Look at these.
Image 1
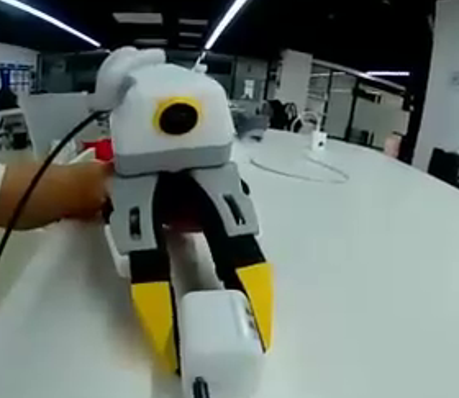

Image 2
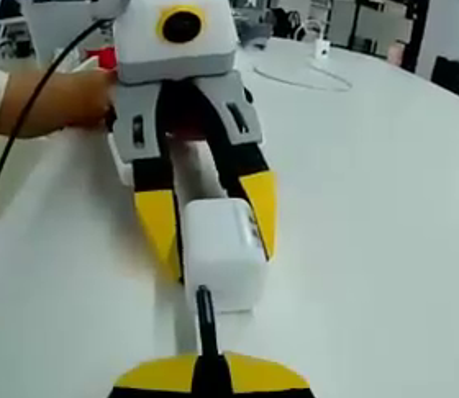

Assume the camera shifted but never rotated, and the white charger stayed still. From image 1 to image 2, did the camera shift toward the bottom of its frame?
yes

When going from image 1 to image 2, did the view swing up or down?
down

